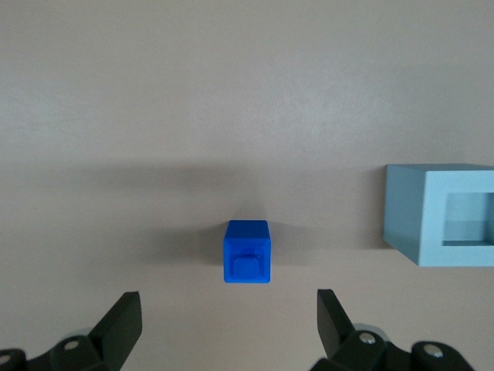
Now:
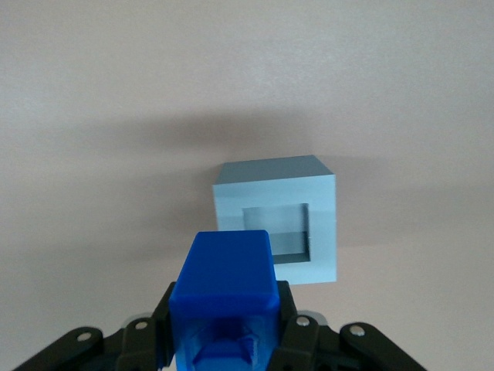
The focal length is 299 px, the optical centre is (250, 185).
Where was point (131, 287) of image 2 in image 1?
[281, 273]
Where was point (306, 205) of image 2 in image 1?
[490, 197]
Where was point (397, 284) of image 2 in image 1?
out of view
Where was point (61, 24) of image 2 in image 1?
[274, 37]
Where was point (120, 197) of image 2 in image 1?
[290, 187]
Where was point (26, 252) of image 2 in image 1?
[191, 231]
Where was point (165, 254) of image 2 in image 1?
[319, 243]
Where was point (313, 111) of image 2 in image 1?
[466, 127]
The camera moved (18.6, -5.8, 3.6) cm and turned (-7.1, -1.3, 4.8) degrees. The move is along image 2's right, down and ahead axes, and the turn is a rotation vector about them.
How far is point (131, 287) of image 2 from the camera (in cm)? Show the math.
Match in image 1: (281, 273)
Lens distortion: small
Without the rotation = (281, 273) rotated by (7.1, 1.3, -4.8) degrees = (292, 231)
Disparity in x = 292 − 131 = 161 px
Pixels from centre = 292 − 250 = 42 px
Depth = (focal length × move right − pixels from centre × move ahead) ÷ disparity = (299 × 18.6 − 42 × 3.6) ÷ 161 = (5561.4 − 151.2) ÷ 161 = 5410.2 ÷ 161 = 33.6 cm
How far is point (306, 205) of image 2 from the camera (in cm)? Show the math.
Match in image 1: (490, 197)
Lens distortion: small
Without the rotation = (490, 197) rotated by (7.1, 1.3, -4.8) degrees = (502, 139)
Disparity in x = 502 − 306 = 196 px
Pixels from centre = 502 − 250 = 252 px
Depth = (focal length × move right − pixels from centre × move ahead) ÷ disparity = (299 × 18.6 − 252 × 3.6) ÷ 196 = (5561.4 − 907.2) ÷ 196 = 4654.2 ÷ 196 = 23.7 cm
